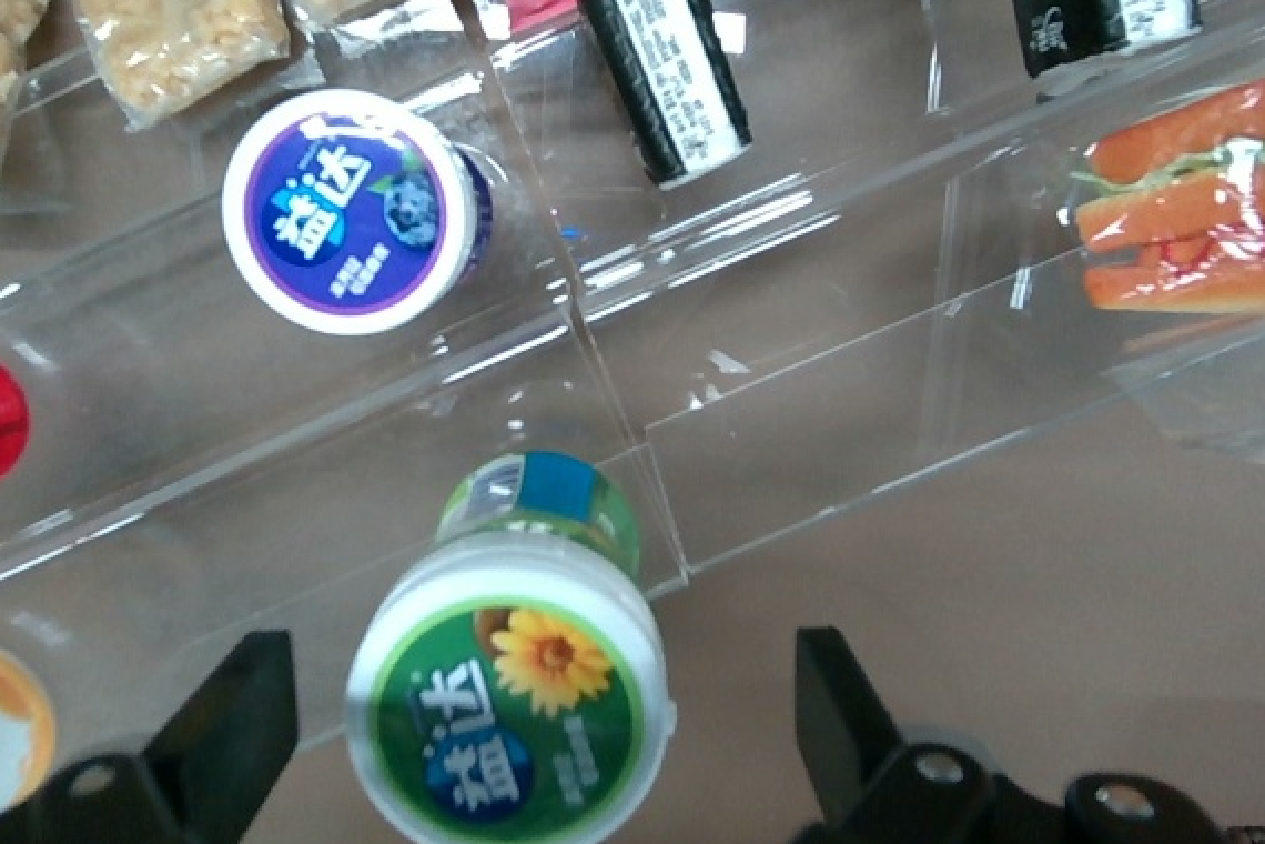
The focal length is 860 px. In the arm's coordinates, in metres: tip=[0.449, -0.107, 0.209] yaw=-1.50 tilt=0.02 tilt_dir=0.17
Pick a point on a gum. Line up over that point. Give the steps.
Gum: pixel (511, 696)
Going straight down, the gripper lands at: (553, 637)
Offset right in the image ≈ -0.006 m
Offset up in the image ≈ -0.003 m
Image right, in the arm's axes = (cos(yaw), sin(yaw)) = (cos(-1.50), sin(-1.50)) = (0.071, -0.997)
Image up, in the arm's axes = (-sin(yaw), cos(yaw)) = (0.997, 0.071)
Move = offset right × image right + offset up × image up = -0.006 × (0.071, -0.997) + (-0.003) × (0.997, 0.071) = (-0.003, 0.006) m
Goal = tip + move = (0.449, -0.107) + (-0.003, 0.006) = (0.446, -0.101) m
Distance to move = √((-0.003)² + 0.006²) = 0.007 m
Lined up before the move (within 0.02 m)? 0.007 < 0.02, so yes
